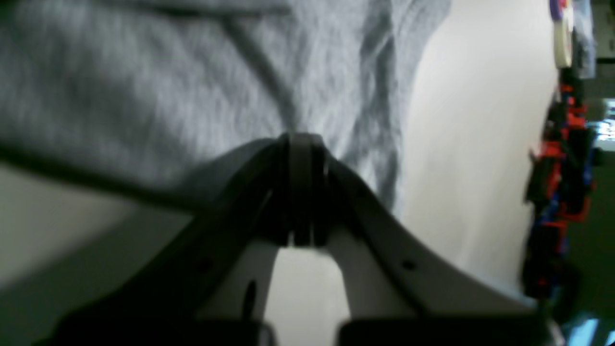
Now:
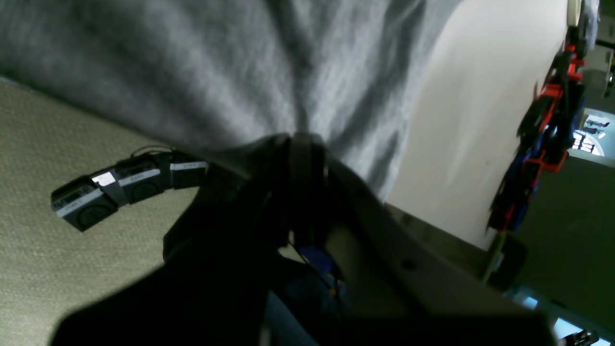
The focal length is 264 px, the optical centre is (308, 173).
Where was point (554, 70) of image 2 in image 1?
[551, 122]
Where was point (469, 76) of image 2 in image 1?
[440, 212]
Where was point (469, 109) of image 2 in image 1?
[452, 231]
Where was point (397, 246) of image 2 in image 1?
on the gripper
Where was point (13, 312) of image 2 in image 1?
out of view
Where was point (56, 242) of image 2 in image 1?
out of view
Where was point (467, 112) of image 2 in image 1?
[451, 235]
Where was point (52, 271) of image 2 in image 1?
out of view
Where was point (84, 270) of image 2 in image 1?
out of view
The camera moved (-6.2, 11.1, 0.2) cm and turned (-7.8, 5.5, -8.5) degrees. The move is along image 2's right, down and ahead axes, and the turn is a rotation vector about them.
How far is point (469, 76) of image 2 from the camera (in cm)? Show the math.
Same point in image 1: (440, 212)
Lens distortion: small
Without the rotation = (440, 212) rotated by (7.8, -5.5, 8.5) degrees = (404, 191)
Parallax in y = 191 - 76 = 115 px
Pixels from centre = 191 - 173 = 18 px
Depth = (focal length · move down - pixels from centre · move ahead) / parallax = (264 · 11.1 - 18 · 0.2) / 115 = (2930.4 - 3.6) / 115 = 2926.8 / 115 = 25.5 cm
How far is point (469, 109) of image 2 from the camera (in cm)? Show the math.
Same point in image 1: (452, 231)
Lens distortion: small
Without the rotation = (452, 231) rotated by (7.8, -5.5, 8.5) degrees = (411, 210)
Parallax in y = 210 - 109 = 101 px
Pixels from centre = 210 - 173 = 37 px
Depth = (focal length · move down - pixels from centre · move ahead) / parallax = (264 · 11.1 - 37 · 0.2) / 101 = (2930.4 - 7.4) / 101 = 2923 / 101 = 28.9 cm
